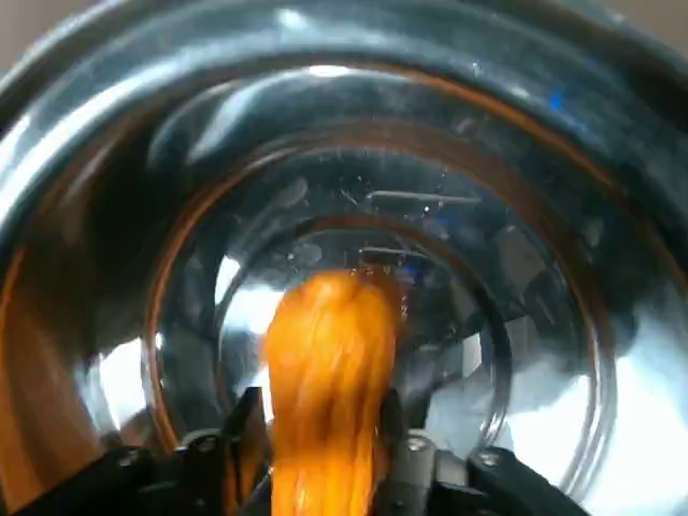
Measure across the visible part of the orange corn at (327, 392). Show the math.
Real size ≈ 3.8 cm
Opposite edges: (270, 392), (386, 392)
Size in pixels = 386 − 270 = 116 px
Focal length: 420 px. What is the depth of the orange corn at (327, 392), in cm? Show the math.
Depth = focal length × real size ÷ size in pixels = 420 × 3.8 ÷ 116 = 13.8 cm
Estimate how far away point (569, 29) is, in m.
0.13
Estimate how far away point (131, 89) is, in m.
0.14
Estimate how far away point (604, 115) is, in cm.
14.0
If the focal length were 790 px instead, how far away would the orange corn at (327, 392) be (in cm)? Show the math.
Depth = focal length × real size ÷ size in pixels = 790 × 3.8 ÷ 116 = 25.9 cm
